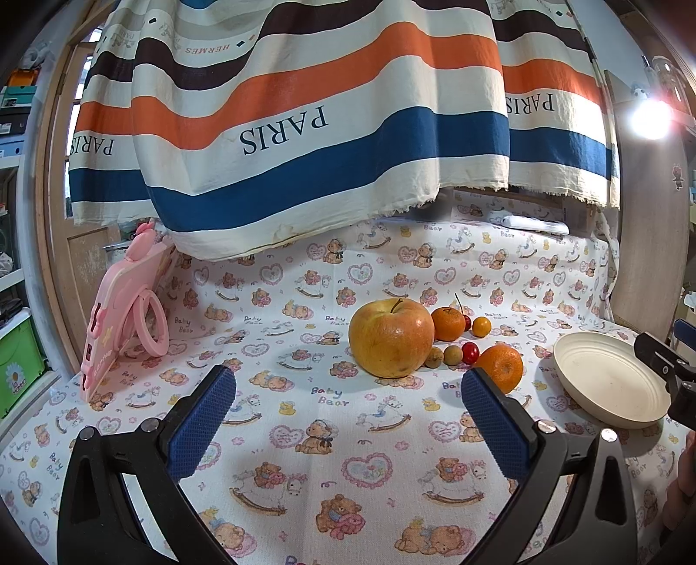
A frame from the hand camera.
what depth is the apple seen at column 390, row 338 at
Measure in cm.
24.1 cm
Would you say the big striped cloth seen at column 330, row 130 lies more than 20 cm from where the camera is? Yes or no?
yes
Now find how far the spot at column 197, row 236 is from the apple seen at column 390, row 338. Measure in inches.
10.5 in
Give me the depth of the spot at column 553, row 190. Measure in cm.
32.4 cm
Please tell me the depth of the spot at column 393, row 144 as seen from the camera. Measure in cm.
26.5 cm
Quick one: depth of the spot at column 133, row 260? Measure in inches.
8.1 in
